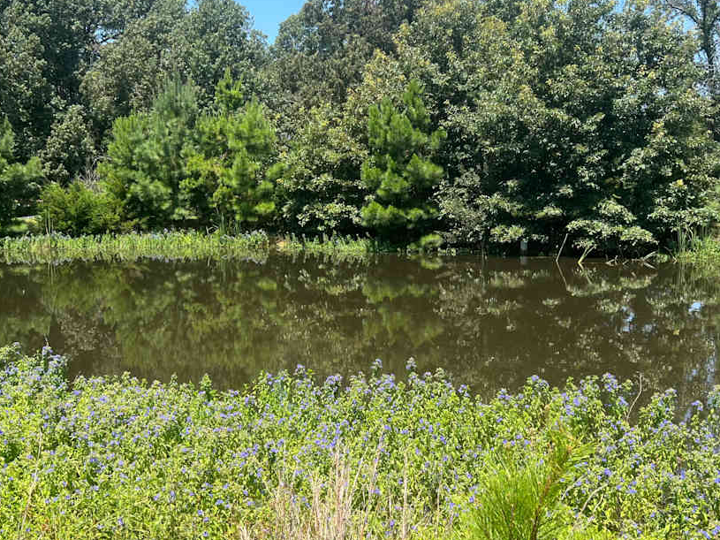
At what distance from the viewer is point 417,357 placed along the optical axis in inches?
346

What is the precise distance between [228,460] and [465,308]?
8746 mm

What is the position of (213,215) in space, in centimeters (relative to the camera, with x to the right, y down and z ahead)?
(-546, -203, 2398)

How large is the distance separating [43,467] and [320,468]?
5.47 feet

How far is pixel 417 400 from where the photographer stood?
526 cm

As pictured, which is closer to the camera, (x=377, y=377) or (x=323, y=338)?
(x=377, y=377)

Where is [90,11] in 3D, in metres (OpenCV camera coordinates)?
(-13.90, -13.28, 33.21)

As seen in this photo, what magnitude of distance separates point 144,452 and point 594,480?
2.77 meters

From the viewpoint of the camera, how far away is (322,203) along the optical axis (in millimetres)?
22238

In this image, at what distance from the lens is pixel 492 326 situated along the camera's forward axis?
1061 cm

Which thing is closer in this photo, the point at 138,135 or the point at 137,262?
the point at 137,262

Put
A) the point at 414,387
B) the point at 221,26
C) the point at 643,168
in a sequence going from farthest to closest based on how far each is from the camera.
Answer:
the point at 221,26 → the point at 643,168 → the point at 414,387

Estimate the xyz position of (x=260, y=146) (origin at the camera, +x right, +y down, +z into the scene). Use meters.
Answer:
(-3.53, -4.36, 22.82)

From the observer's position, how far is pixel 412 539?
301cm

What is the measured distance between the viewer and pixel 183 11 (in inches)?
1400

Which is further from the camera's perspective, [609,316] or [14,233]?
[14,233]

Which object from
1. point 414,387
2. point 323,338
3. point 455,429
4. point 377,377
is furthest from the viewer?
point 323,338

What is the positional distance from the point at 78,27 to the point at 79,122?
692 cm

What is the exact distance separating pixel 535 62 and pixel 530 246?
5422mm

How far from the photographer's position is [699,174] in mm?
18129

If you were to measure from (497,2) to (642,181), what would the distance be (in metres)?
8.87

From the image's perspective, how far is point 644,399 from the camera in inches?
268

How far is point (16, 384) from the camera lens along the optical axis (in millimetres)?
5910
